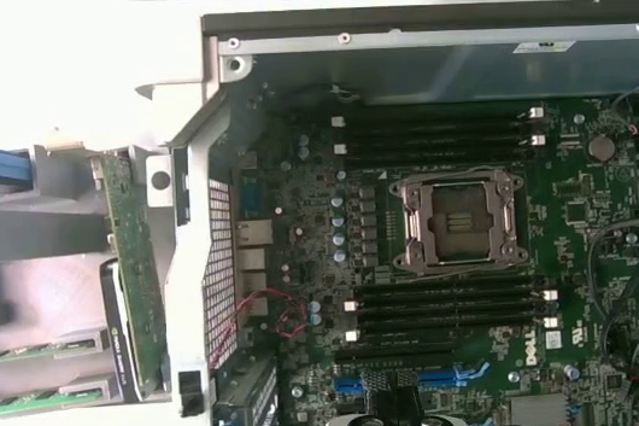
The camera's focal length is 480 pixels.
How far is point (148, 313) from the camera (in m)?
0.326
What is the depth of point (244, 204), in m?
0.345
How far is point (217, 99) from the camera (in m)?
0.220
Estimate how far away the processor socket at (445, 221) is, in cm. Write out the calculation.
True size ≈ 8.4 cm
Opposite edges: (405, 225), (514, 217)
Size in pixels = √((514 − 405)² + (225 − 217)²) = 109 px
Depth = focal length × true size / size in pixels = 480 × 8.4 / 109 = 37.0 cm
